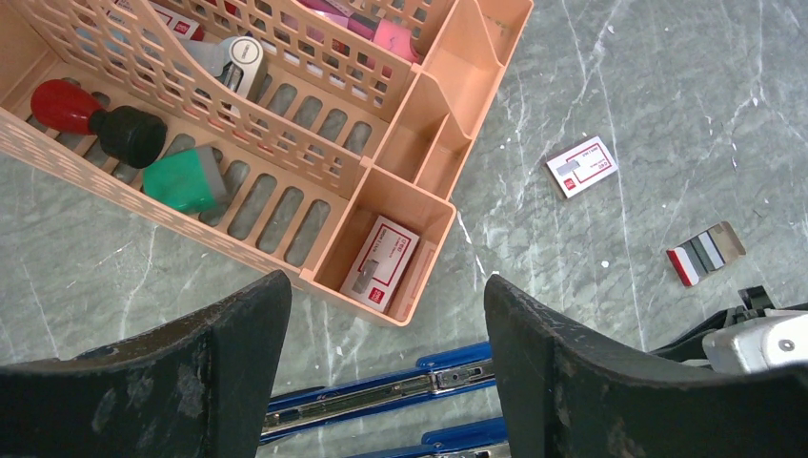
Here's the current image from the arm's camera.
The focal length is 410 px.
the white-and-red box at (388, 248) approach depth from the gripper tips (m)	0.11
